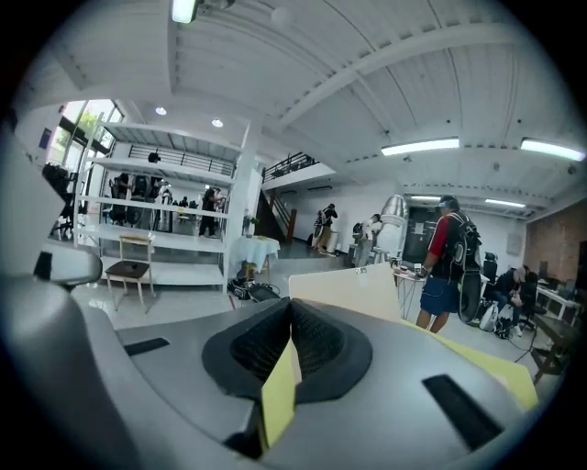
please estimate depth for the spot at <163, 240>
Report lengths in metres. 1.283 m
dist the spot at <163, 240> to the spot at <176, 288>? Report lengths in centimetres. 61.8 cm
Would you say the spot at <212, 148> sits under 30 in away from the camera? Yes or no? no
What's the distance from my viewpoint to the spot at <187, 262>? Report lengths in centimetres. 182.2 cm
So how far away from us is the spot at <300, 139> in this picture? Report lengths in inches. 99.9 in
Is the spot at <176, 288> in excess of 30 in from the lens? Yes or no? yes
